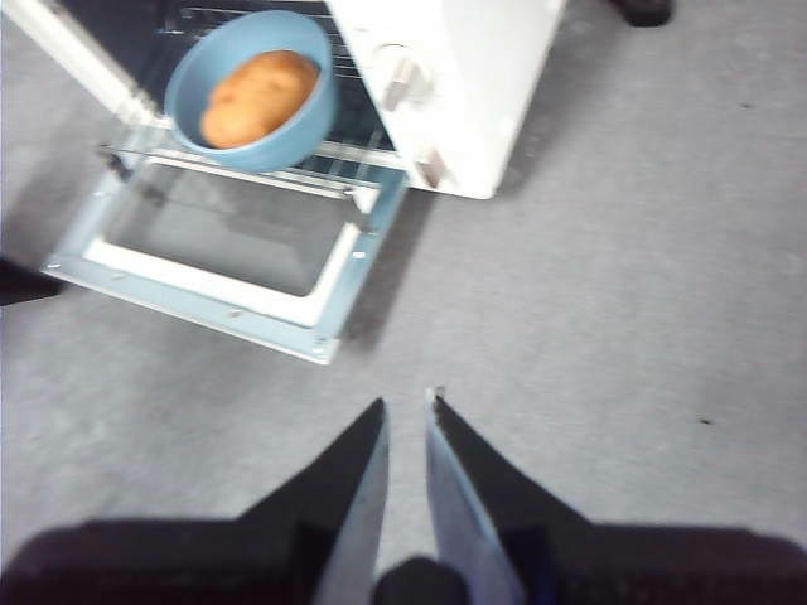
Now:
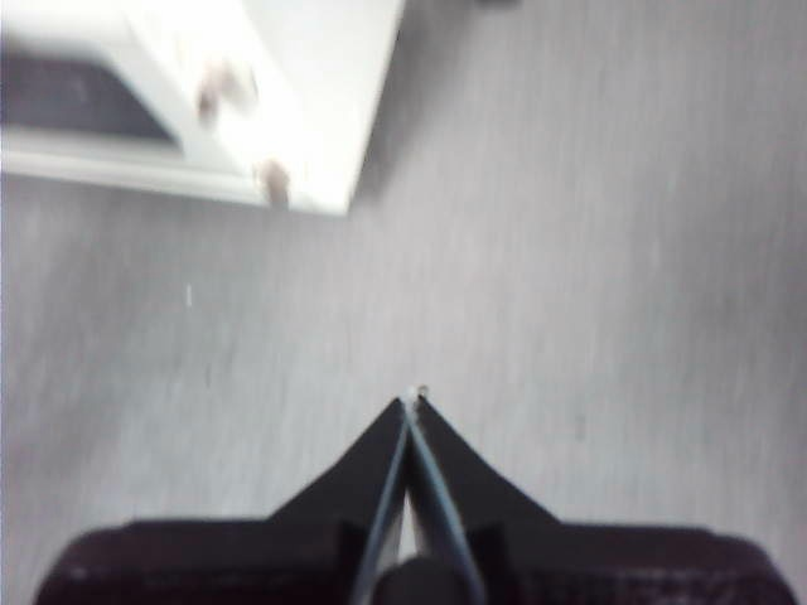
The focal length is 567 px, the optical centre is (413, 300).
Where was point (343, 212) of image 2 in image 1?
[488, 201]
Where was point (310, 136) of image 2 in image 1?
[474, 129]
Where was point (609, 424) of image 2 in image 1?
[735, 421]
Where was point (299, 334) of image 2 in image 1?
[436, 310]
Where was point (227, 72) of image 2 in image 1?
[418, 68]
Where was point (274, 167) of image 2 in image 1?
[435, 154]
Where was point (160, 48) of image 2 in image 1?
[365, 46]
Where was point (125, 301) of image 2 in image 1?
[288, 269]
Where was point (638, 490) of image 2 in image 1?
[760, 488]
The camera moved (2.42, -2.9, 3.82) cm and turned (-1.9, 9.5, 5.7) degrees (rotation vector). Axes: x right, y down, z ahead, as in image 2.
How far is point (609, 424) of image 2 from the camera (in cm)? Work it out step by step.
In image 1: (735, 421)
Lens distortion: small
With the camera's turn undone = (735, 421) rotated by (1.9, -9.5, -5.7) degrees = (628, 368)
Shift in y = 368 - 424 = -56 px
Pixels from centre = 368 - 300 = 68 px
Depth = (focal length * move down - pixels from centre * move ahead) / shift = (567 * (-2.9) - 68 * 3.82) / (-56) = (-1644.3 - 259.76) / (-56) = -1904.06 / (-56) = 34.0 cm
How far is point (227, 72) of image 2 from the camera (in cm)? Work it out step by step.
In image 1: (418, 68)
Lens distortion: small
With the camera's turn undone = (418, 68) rotated by (1.9, -9.5, -5.7) degrees = (298, 47)
Shift in x = 298 - 227 = 71 px
Pixels from centre = 298 - 413 = -115 px
Depth = (focal length * move right - pixels from centre * move ahead) / shift = (567 * 2.42 - (-115) * 3.82) / 71 = (1372.14 - (-439.3)) / 71 = 1811.44 / 71 = 25.5 cm
